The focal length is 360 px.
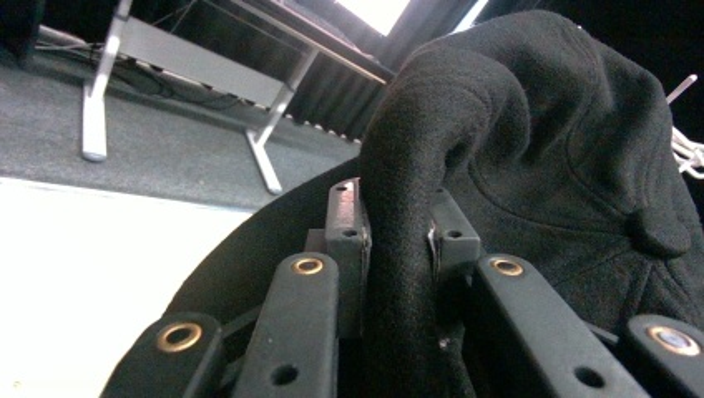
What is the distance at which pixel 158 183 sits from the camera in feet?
4.403

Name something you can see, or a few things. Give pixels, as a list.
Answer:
- cap [563, 150]

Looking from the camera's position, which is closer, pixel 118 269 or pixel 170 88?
pixel 118 269

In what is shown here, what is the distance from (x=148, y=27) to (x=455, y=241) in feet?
5.520

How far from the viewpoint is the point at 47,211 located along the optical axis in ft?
1.207

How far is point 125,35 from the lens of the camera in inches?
54.19

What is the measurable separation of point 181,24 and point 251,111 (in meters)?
0.649

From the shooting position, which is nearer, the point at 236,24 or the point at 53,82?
the point at 53,82

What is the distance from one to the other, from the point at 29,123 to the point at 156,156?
1.289 feet

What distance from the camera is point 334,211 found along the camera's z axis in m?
0.090

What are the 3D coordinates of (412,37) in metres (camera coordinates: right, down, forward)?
(0.363, -0.977, 2.163)

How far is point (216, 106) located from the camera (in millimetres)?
2029

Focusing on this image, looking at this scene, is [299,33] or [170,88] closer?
[299,33]

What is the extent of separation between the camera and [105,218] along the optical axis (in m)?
0.403

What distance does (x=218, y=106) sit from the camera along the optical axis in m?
2.037

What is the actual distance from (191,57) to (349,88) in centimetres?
115.3

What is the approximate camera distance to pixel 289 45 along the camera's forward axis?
189.1 centimetres

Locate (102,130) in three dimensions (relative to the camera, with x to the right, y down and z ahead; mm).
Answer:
(-923, -256, 1321)
